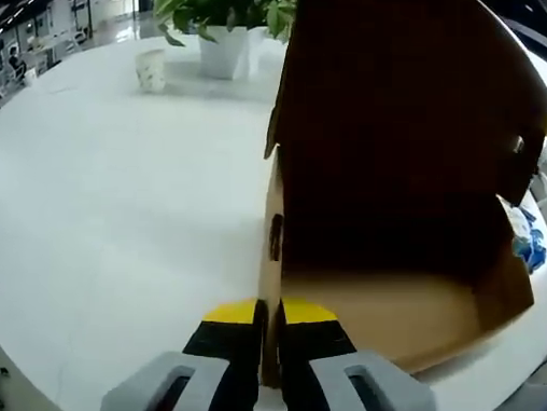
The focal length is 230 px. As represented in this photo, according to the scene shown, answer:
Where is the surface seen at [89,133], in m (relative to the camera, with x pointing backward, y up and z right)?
(-0.287, 0.124, -0.318)

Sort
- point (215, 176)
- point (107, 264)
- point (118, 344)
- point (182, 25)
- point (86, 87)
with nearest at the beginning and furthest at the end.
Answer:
point (118, 344) < point (107, 264) < point (215, 176) < point (182, 25) < point (86, 87)

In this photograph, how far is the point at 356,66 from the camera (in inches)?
4.90

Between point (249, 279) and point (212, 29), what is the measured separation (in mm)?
434

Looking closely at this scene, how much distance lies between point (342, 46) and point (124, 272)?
253 mm

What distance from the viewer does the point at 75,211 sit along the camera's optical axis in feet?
0.644

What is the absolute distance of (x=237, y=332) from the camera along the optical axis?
75mm

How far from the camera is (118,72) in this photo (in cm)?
46.7

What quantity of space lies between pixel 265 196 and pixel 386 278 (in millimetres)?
157

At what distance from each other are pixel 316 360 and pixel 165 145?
0.308m

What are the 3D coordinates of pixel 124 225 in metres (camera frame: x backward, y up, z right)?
(-0.201, -0.022, -0.155)

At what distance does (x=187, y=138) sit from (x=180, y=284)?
206mm

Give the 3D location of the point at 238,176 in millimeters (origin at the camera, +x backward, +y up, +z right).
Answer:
(-264, 34, -41)

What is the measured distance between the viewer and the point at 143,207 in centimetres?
21.8

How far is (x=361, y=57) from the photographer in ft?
0.400

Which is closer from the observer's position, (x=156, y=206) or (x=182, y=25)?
(x=156, y=206)

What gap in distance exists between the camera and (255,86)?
0.432 metres

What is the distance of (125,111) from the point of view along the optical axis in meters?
0.332

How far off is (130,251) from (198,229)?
7.3 centimetres

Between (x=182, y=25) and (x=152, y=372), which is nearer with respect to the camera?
(x=152, y=372)

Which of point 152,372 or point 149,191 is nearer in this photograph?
point 152,372

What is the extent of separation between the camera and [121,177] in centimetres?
23.9

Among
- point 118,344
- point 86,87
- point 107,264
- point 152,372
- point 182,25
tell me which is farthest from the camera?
point 86,87
